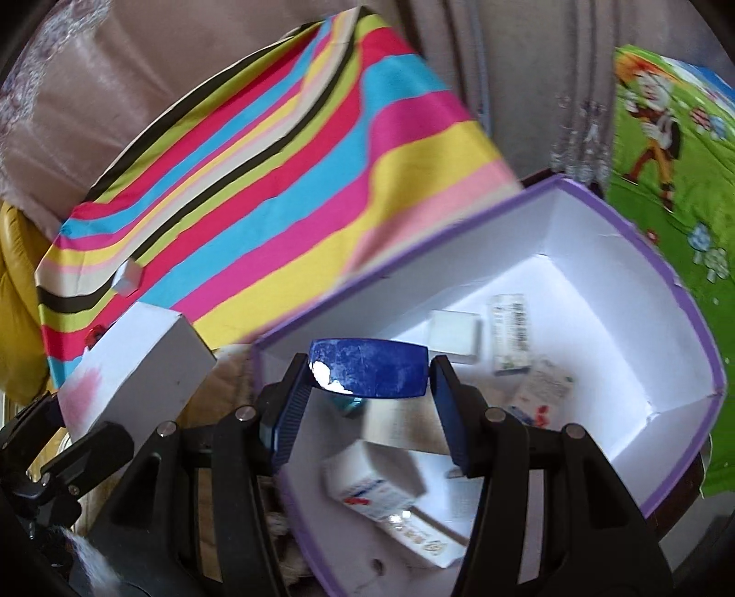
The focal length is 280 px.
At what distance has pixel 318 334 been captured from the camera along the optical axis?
8.57 inches

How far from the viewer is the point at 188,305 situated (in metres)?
0.253

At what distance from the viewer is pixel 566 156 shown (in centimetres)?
73.4

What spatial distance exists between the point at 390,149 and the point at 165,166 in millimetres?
635

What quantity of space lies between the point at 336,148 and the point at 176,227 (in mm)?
286

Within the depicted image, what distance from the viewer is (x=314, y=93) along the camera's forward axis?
35.7cm

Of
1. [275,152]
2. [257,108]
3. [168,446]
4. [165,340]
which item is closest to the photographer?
[168,446]

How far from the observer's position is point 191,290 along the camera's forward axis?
0.861 ft

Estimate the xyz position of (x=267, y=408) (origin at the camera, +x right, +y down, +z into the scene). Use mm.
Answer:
(-33, 38, 79)

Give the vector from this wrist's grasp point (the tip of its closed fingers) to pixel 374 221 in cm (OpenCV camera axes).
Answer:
(0.0, -8.1, 6.0)

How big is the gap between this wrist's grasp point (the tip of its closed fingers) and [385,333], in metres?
0.140

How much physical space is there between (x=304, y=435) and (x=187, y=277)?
221 mm

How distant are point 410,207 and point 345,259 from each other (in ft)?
0.204

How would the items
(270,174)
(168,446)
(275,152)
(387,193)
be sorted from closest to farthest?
(168,446) → (387,193) → (270,174) → (275,152)

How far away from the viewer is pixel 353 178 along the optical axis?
0.793 ft

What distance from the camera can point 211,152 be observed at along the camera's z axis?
0.474m

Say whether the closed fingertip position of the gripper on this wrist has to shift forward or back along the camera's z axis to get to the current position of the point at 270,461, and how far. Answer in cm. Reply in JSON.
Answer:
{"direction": "back", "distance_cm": 6.6}

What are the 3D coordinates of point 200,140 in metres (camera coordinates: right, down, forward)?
(-0.393, -0.335, 0.501)

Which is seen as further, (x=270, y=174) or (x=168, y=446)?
(x=270, y=174)

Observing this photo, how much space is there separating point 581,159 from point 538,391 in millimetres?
915

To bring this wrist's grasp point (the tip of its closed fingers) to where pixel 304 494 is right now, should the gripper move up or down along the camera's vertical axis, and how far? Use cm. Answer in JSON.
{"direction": "down", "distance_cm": 10.2}

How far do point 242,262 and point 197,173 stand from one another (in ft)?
1.128

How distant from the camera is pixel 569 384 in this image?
6.95 inches

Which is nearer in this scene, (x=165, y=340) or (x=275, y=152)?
(x=165, y=340)

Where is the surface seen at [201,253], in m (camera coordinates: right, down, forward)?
(-0.202, -0.039, 0.291)

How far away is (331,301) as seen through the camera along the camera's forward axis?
200mm
